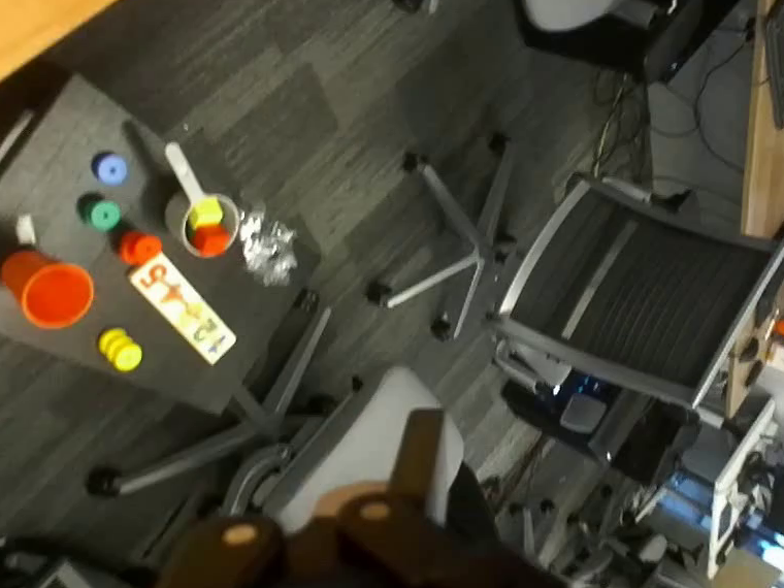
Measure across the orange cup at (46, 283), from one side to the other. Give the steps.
Real span: about 7.5 cm
Edges: (32, 323), (55, 260)
Apparent span = sqrt((55 - 32)^2 + (323 - 260)^2) = 67 px
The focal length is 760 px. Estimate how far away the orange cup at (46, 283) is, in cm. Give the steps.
Depth = focal length * real span / apparent span = 760 * 7.5 / 67 = 85.1 cm
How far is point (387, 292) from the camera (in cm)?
208.4
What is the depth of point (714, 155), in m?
2.636
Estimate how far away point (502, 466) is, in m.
3.184
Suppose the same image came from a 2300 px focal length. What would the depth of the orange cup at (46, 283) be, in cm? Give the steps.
Depth = focal length * real span / apparent span = 2300 * 7.5 / 67 = 257.5 cm
